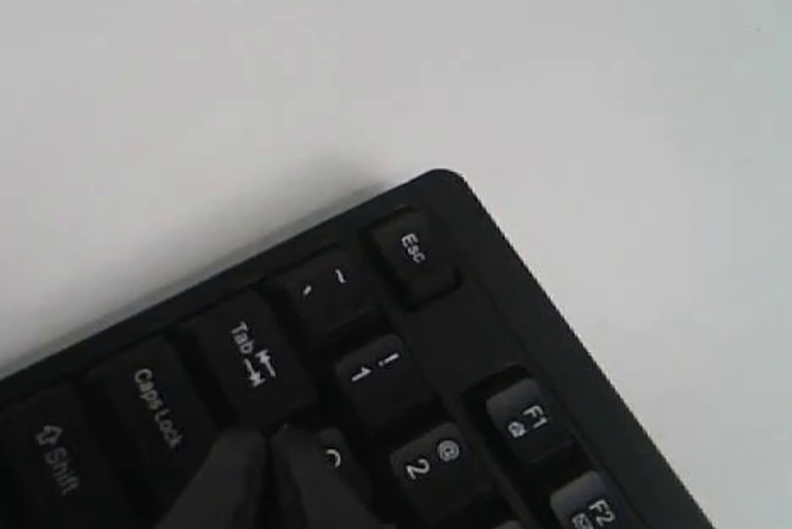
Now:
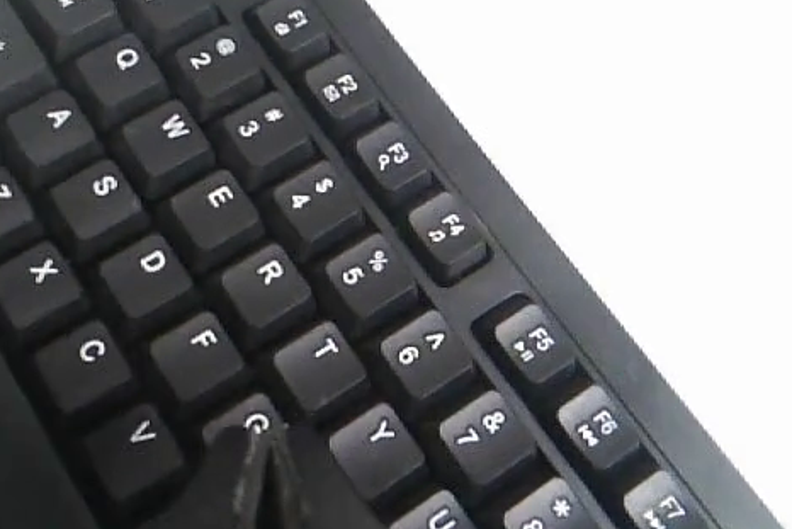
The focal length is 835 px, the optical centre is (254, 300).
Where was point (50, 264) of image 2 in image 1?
out of view
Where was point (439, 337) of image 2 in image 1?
out of view
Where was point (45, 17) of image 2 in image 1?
[230, 400]
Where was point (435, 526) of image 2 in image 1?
out of view
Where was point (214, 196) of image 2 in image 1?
out of view
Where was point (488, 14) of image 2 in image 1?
[732, 371]
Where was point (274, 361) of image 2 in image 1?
out of view
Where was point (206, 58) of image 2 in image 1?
[426, 469]
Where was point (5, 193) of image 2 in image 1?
out of view
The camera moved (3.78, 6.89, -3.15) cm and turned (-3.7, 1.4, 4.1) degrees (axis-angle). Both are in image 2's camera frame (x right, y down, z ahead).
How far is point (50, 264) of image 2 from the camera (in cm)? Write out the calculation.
Same point in image 1: out of view, so can't triangulate
Estimated depth: about 16.2 cm
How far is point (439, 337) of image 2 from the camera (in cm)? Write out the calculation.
Same point in image 1: out of view, so can't triangulate
Estimated depth: about 16.1 cm
